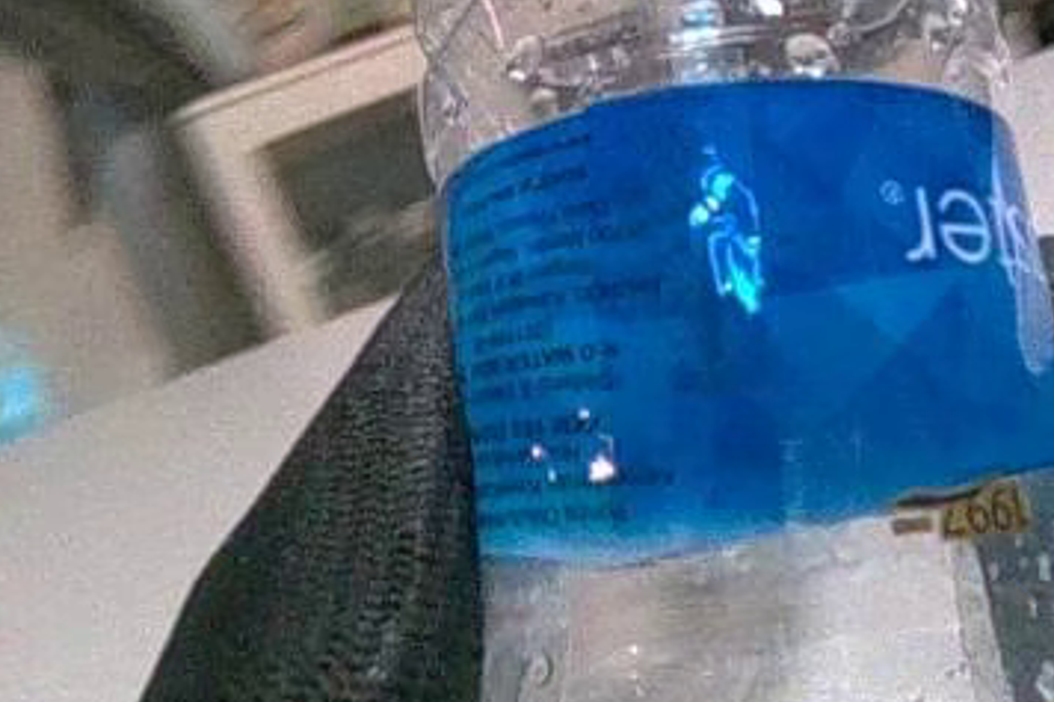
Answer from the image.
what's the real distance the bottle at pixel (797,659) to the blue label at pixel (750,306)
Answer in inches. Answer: 0.8 in
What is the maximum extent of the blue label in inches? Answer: 1.5 in
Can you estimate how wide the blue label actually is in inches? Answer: 1.0 in
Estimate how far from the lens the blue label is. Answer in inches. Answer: 2.7 in
